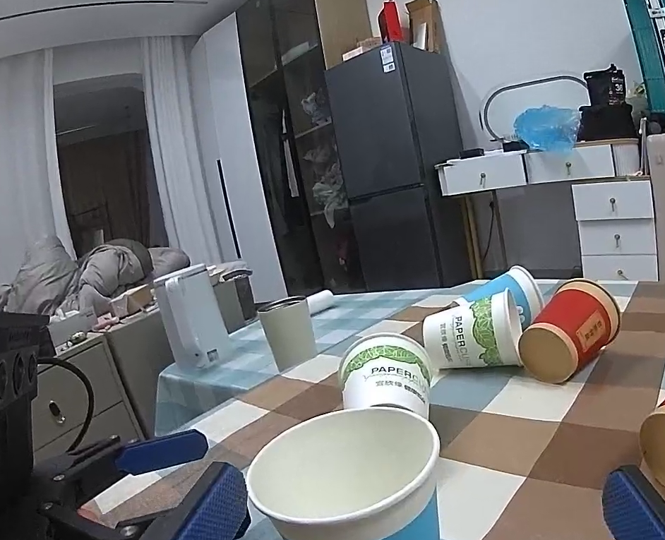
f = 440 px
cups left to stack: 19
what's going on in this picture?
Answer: a gripper is over a checked tablecloth with several paper cups on it, some tipped over, in a room with a dark fridge, a white desk and curtains.
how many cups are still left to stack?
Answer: 19 cups
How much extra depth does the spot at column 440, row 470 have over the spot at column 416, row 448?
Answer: 9.2 centimeters
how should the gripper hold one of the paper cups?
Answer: gently, so it doesn't crush
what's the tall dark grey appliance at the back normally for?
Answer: it's a fridge, used for keeping food and drinks cold.
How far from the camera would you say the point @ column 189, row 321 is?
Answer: 91.7 centimeters
